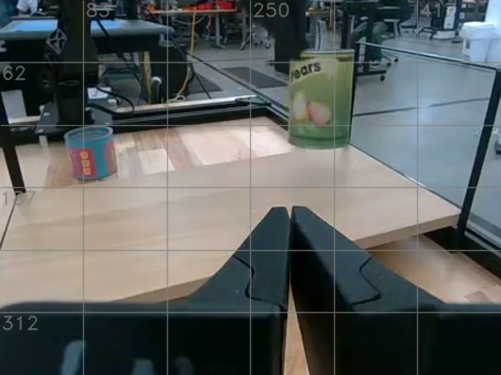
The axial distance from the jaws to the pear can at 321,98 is 0.32 metres.
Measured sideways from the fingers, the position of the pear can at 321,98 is 0.06 metres right.
